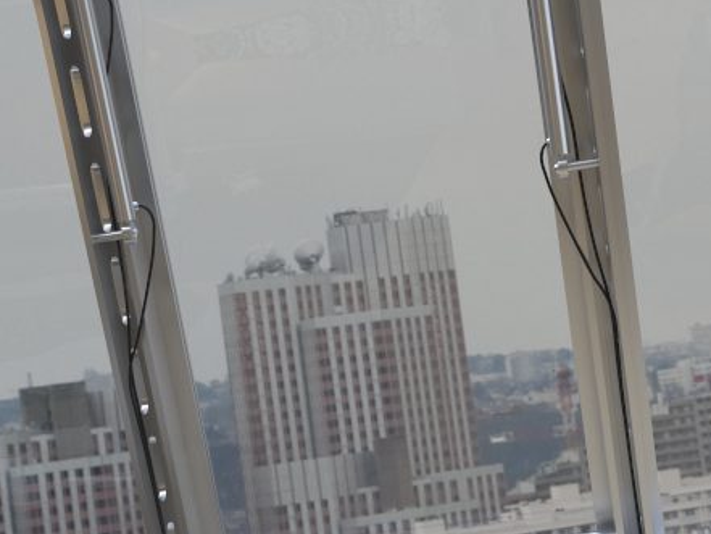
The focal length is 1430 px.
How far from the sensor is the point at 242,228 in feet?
15.1

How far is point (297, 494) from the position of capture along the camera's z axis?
4.74m

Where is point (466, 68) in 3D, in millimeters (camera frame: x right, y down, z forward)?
(343, -606, 4450)

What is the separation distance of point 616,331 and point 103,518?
1.85m

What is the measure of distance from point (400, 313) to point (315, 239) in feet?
1.19

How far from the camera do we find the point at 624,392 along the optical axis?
14.7 feet

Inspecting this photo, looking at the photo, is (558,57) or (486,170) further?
(486,170)

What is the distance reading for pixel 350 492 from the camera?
4.72 metres

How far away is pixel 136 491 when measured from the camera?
480 cm

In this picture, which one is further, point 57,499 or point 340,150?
point 57,499

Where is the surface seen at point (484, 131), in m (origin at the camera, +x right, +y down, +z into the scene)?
(0.40, -0.42, 4.47)

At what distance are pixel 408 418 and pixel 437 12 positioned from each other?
1.29m

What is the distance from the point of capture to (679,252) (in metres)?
4.48

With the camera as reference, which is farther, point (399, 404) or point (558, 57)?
point (399, 404)

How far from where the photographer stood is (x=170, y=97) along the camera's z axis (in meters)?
4.55

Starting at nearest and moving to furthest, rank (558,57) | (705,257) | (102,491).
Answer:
1. (558,57)
2. (705,257)
3. (102,491)

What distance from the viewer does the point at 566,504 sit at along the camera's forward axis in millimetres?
4654

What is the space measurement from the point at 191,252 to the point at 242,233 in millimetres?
181

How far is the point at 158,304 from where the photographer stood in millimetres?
4631

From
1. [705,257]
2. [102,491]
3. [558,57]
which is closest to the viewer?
[558,57]

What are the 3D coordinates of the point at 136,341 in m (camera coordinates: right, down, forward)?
(-0.68, 0.23, 4.43)

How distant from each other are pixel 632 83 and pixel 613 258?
588 mm

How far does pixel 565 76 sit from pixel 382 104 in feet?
1.98
